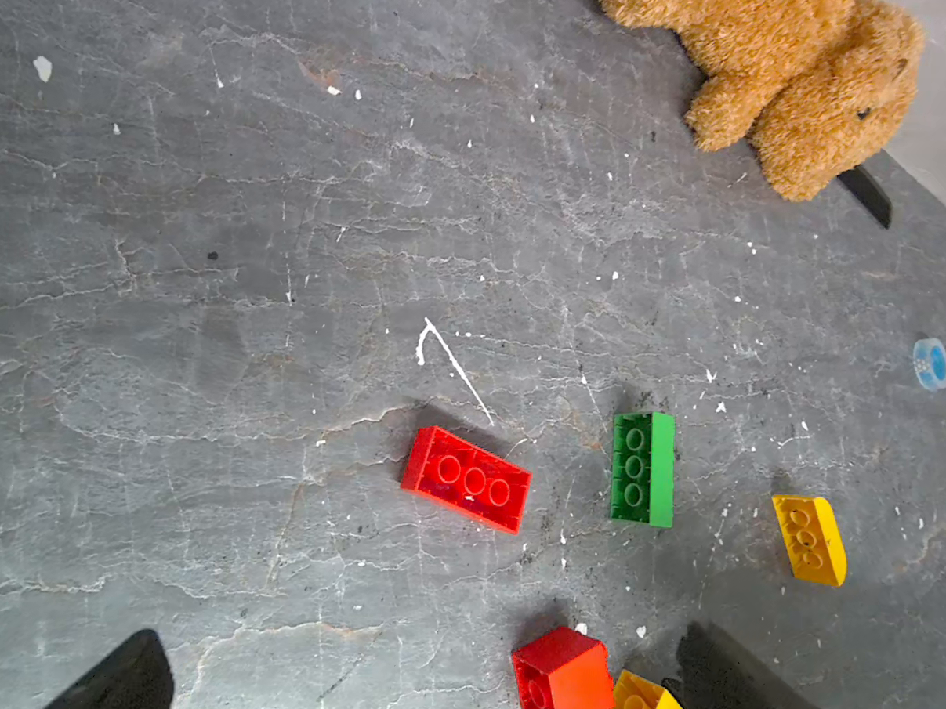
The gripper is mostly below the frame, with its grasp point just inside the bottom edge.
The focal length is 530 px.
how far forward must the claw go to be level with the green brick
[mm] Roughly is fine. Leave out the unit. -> 212
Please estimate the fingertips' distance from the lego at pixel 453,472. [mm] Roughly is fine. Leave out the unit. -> 170
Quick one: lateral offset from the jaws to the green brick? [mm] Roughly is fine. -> right: 134
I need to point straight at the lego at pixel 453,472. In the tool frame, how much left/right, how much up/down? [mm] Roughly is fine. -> right: 13; down: 76
